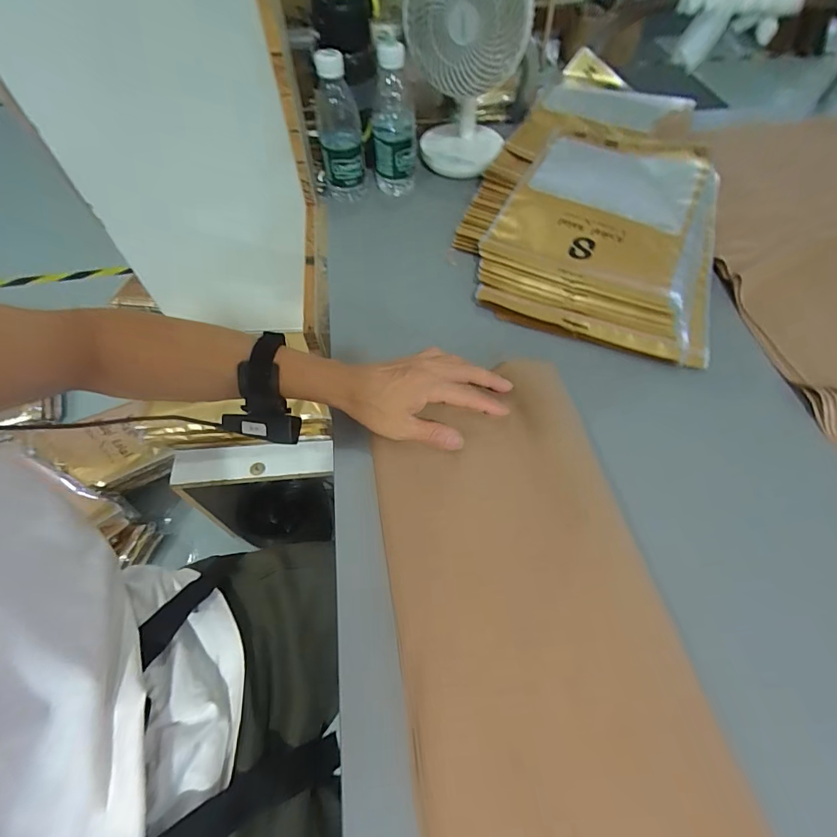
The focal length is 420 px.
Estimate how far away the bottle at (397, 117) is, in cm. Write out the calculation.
Edges: (389, 38), (397, 196)
Actual span ≈ 22.4 cm
Span in pixels = √((397 − 389)² + (196 − 38)²) = 158 px
Distance = focal length × actual span ÷ span in pixels = 420 × 22.4 ÷ 158 = 59.5 cm
